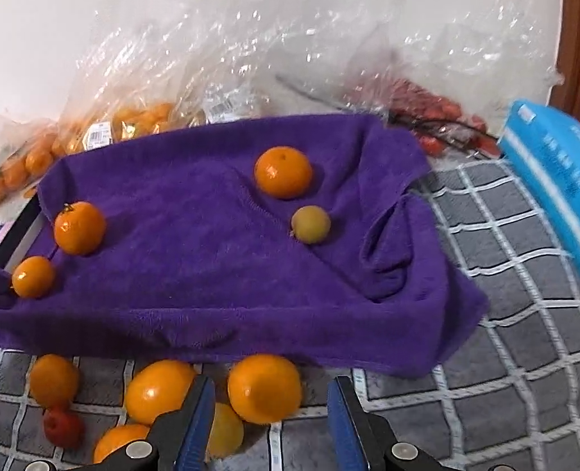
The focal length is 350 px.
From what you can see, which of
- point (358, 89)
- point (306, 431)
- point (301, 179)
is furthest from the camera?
point (358, 89)

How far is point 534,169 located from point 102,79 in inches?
17.57

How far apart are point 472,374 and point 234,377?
120 millimetres

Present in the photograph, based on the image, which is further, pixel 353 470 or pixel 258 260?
pixel 258 260

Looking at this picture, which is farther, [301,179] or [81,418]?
[301,179]

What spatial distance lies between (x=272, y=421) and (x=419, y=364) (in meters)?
0.075

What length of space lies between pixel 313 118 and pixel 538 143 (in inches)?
7.54

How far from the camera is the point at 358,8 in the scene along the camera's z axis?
23.1 centimetres

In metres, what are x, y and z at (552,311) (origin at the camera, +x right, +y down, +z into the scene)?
(0.160, 0.037, 0.163)

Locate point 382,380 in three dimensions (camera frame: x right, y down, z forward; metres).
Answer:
(0.046, 0.070, 0.155)

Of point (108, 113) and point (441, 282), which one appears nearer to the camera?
point (441, 282)

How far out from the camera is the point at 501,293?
18.5cm

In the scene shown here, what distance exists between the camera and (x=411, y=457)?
0.216 feet

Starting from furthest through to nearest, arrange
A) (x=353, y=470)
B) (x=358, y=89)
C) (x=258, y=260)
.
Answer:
1. (x=358, y=89)
2. (x=258, y=260)
3. (x=353, y=470)

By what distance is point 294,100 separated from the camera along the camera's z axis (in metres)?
0.324

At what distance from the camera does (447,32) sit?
1.123 ft

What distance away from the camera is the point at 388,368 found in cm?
15.5

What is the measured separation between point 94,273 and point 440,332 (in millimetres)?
230

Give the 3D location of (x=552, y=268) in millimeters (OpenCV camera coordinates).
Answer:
(177, 12, 184)

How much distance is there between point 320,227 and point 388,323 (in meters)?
0.084

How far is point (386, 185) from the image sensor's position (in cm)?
23.1

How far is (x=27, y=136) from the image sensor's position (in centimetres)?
35.2

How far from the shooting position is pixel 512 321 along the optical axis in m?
0.168
